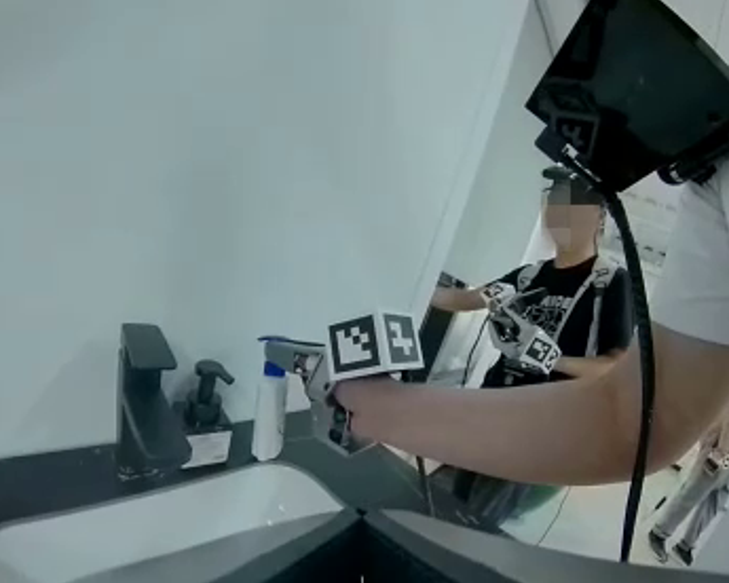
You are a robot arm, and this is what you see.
Quick one: depth of point (176, 493)?
=> 0.301 m
Q: distance between point (201, 222) and point (248, 184)?
=> 0.079 m
Has point (248, 184) got more than 0.23 m of space between it and the camera? True or false?
=> True
I need to know: is point (201, 222) over 0.18 m from the camera? True or false?
=> True
Camera-to-point (516, 527) range?
=> 1.408 m
State how much farther from the camera point (298, 307) is than point (381, 320).
=> 0.216 m
depth from camera for point (394, 159)
=> 0.593 m
